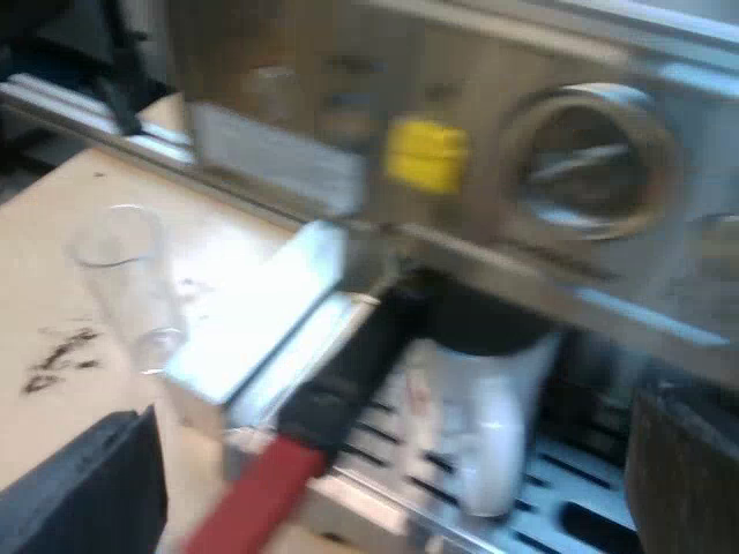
> Tell me how far into the scene the spot at [714, 234] sits, measured from the camera. A rough figure will do. Reply in plain English.
The estimated depth of the spot at [714, 234] from the camera is 182 mm.
> Please tell me the depth of the spot at [129, 453] as seen from the camera. A rough figure will do. Reply in plain English.
The image puts the spot at [129, 453] at a depth of 92 mm.
> How far is the wooden table seen at [69, 209] from the drip tray seen at [577, 491]? A rough figure will do. Reply in plain English.
In the real scene, the wooden table seen at [69, 209] and the drip tray seen at [577, 491] are separated by 491 mm, point to point.
> depth from camera for the drip tray seen at [577, 491]
A rough figure will do. Reply in plain English.
In camera coordinates, the drip tray seen at [577, 491] has a depth of 383 mm.
> Depth estimate for the spot at [676, 24], please. A rough figure will do. Reply in plain English.
From where the picture was taken, the spot at [676, 24] is about 163 mm away.
> Depth order question: does the wooden table seen at [69, 209] come after the spot at [514, 353] going away from the camera?
yes
> 100 mm — is the spot at [652, 97] closer than that to the camera?
no
> depth from camera for the spot at [89, 317]
A rough figure will do. Reply in plain English.
The camera is separated from the spot at [89, 317] by 544 mm.
